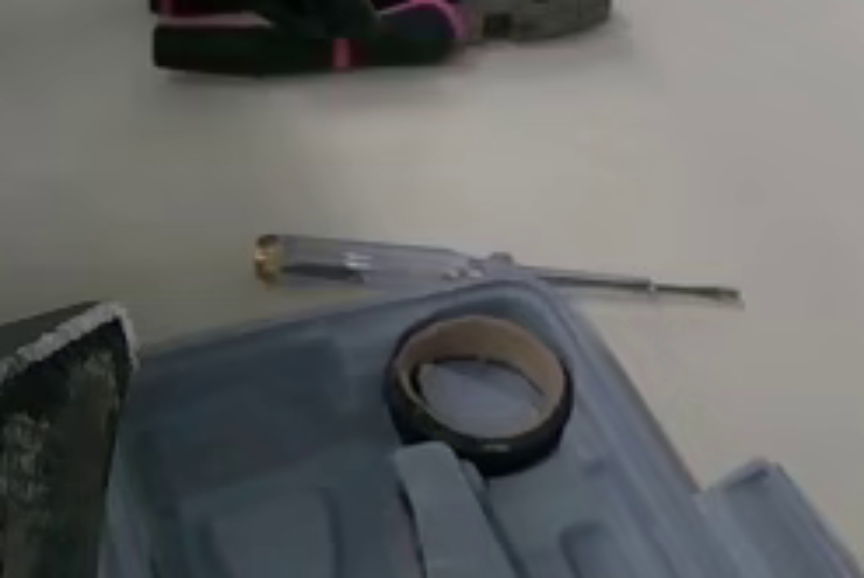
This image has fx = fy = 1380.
**For a 9.5 cm opening, is the tape roll near (501,341) narrow enough? (yes/no)**
Yes

**Of the tape roll near (501,341) and the pliers near (438,15), which has the smaller depth?**
The tape roll

